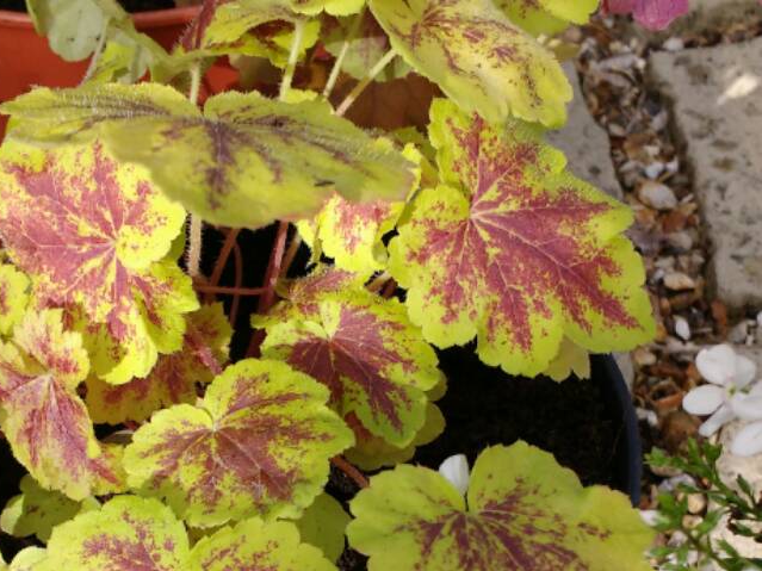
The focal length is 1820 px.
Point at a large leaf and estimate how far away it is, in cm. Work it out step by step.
Location: (224, 148)
Opposite edges: (6, 109), (410, 180)
Apparent size = sqrt((410 - 6)^2 + (180 - 109)^2) = 410 px
Physical size ≈ 9.1 cm
Distance from the camera = focal length * physical size / apparent size = 1820 * 9.1 / 410 = 40.4 cm
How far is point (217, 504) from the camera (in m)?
0.448
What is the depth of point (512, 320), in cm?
47.6
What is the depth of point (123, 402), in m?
0.497
